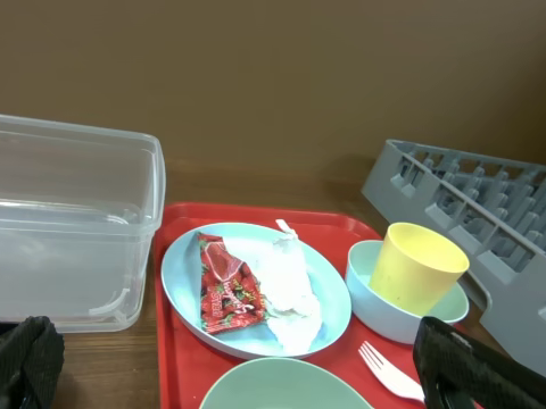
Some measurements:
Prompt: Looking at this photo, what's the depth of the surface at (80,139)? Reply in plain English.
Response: Depth: 0.364 m.

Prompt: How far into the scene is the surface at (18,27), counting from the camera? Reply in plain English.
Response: 0.442 m from the camera.

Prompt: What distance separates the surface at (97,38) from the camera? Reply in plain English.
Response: Close to 0.476 m.

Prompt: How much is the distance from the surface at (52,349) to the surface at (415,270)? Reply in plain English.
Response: Approximately 0.311 m.

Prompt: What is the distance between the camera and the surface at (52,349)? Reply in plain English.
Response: I'd say 0.087 m.

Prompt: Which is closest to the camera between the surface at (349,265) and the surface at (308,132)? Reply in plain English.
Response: The surface at (349,265), I think.

